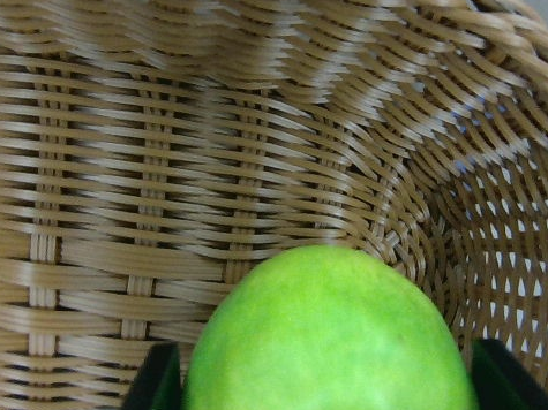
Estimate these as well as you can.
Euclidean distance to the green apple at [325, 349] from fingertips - 28 mm
